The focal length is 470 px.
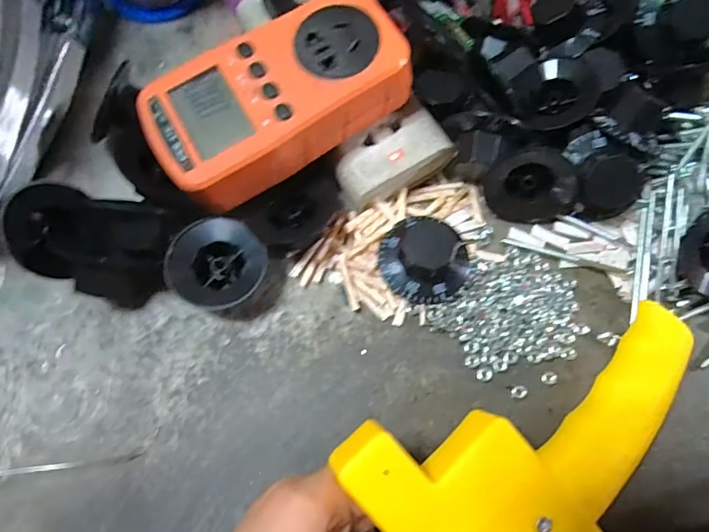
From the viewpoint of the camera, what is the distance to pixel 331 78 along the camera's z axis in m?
0.23

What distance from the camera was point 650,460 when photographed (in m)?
0.22

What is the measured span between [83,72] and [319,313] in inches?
8.35

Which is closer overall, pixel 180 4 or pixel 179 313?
pixel 179 313

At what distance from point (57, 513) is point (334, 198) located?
203mm

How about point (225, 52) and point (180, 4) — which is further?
point (180, 4)

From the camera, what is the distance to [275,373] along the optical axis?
9.44 inches

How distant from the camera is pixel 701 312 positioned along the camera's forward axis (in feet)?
0.80

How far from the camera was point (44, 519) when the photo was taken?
217mm

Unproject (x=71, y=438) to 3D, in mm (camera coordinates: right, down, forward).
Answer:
(-137, 85, 233)

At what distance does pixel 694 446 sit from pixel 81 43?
412 millimetres

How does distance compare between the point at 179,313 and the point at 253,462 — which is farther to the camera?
the point at 179,313

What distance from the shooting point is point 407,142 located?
0.827 ft

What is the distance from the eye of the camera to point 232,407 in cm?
23.5

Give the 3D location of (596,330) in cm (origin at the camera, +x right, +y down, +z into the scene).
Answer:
(13.2, 3.5, 24.4)

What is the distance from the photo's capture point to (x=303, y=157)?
0.24 meters

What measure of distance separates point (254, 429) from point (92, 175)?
17.8 centimetres

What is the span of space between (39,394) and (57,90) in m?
0.17

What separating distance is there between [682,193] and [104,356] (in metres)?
0.32

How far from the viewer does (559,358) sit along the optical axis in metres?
0.24

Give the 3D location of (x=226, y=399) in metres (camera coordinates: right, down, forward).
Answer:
(-0.064, 0.068, 0.237)
